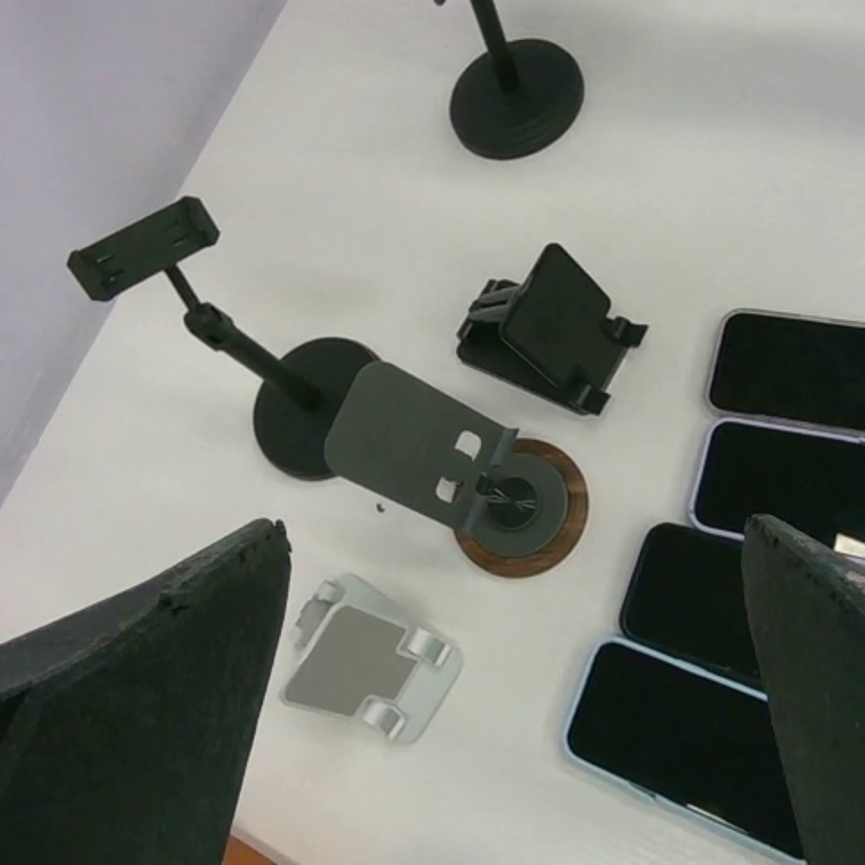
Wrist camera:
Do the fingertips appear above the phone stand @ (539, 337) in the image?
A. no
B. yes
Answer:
A
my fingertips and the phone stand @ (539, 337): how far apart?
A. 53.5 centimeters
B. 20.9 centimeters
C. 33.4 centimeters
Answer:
C
